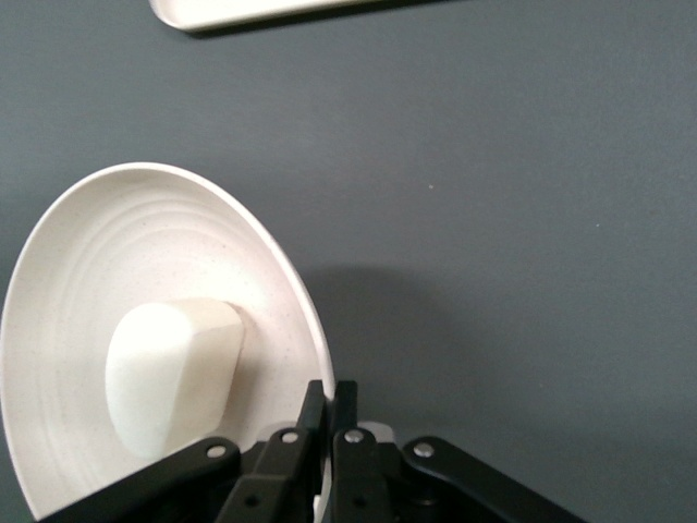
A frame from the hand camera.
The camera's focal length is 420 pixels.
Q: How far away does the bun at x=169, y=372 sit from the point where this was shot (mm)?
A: about 162 mm
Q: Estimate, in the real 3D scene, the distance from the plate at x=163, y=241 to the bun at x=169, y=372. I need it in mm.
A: about 62 mm
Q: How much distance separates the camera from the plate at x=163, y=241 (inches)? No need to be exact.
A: about 8 in
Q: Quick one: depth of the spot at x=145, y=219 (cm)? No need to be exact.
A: about 19 cm
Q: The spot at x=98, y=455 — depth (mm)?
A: about 204 mm
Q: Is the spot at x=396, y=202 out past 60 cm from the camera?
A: no
